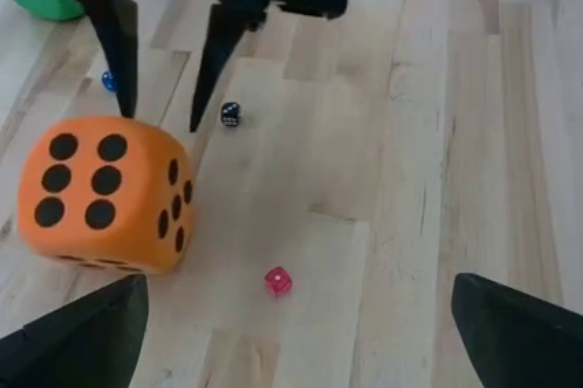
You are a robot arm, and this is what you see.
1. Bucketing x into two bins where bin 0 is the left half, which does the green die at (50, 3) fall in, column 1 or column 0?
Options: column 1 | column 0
column 0
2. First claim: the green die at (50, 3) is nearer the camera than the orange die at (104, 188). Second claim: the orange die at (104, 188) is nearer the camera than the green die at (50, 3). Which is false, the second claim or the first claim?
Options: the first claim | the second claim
the first claim
